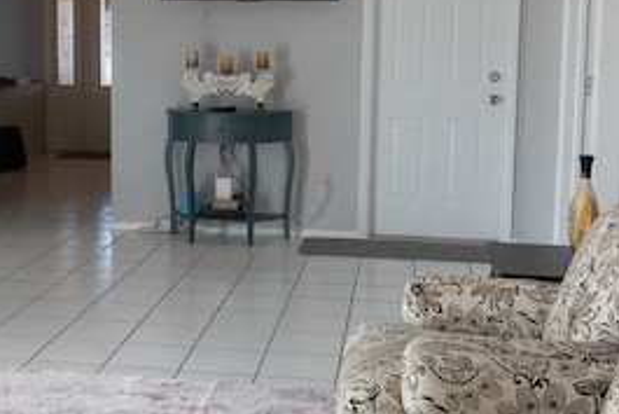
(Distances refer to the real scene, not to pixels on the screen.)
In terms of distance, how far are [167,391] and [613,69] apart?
6.36 feet

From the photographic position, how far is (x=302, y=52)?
257 inches

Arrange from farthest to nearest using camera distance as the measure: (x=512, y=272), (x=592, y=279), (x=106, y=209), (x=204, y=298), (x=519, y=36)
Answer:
(x=106, y=209) → (x=519, y=36) → (x=204, y=298) → (x=512, y=272) → (x=592, y=279)

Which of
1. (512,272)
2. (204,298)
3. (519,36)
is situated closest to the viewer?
(512,272)

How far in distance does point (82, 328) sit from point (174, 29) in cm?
262

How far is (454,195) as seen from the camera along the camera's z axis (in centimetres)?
666

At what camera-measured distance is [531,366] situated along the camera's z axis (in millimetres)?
2411

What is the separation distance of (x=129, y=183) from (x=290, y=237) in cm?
113

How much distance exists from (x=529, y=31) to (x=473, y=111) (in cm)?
62

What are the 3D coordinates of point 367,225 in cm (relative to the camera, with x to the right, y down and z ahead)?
(36, 11, 672)

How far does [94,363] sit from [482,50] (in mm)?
3435

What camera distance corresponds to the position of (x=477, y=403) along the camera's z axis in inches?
92.7

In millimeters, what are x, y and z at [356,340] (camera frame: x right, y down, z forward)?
(125, 371, 2993)

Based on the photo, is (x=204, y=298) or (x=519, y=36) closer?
(x=204, y=298)

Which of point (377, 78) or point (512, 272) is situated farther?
point (377, 78)

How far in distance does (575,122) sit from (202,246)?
264cm

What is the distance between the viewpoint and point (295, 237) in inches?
264

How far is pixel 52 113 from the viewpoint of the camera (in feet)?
34.7

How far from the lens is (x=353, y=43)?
6496 millimetres

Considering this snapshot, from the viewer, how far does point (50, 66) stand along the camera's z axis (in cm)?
1049

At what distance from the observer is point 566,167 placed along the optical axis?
465 cm

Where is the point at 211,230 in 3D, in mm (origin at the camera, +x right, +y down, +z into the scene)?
(-650, 152, 6831)
